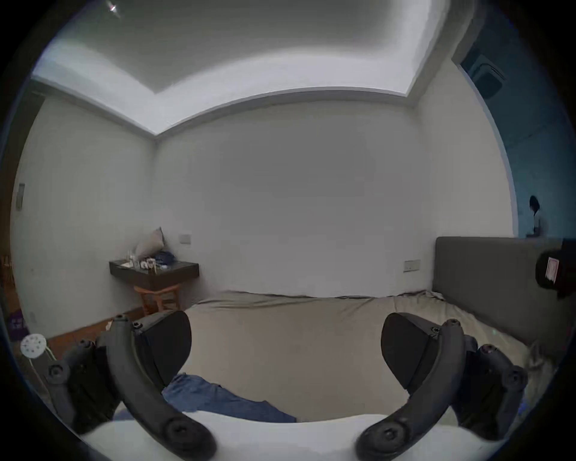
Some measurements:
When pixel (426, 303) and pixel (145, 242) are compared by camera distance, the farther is pixel (145, 242).
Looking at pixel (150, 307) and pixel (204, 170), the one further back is pixel (204, 170).
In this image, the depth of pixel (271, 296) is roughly 1.4 metres.
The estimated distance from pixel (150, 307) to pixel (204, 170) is 1.4 metres.
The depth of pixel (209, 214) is 1.6 metres.
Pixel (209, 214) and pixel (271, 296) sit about 1.0 metres from each other.
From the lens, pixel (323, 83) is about 1.2 metres away.
